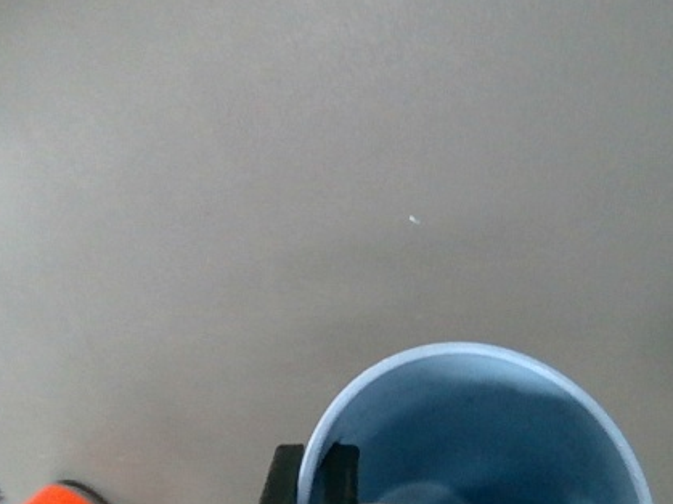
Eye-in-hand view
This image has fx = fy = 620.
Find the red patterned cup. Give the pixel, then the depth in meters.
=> I don't see the red patterned cup anywhere in the frame.
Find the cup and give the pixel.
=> (481, 467)
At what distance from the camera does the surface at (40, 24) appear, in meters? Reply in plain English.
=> The picture puts the surface at (40, 24) at a depth of 0.547m.
